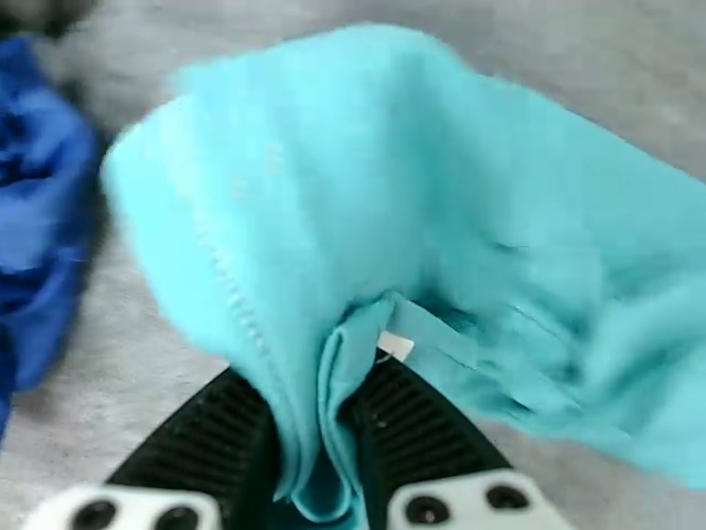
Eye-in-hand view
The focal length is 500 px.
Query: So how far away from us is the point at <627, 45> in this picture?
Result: 16cm
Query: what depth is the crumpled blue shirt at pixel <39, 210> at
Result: 16cm
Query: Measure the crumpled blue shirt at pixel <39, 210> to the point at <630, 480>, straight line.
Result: 27cm
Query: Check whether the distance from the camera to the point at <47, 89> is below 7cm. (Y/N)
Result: N
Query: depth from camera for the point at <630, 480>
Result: 24cm
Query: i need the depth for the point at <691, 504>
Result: 24cm
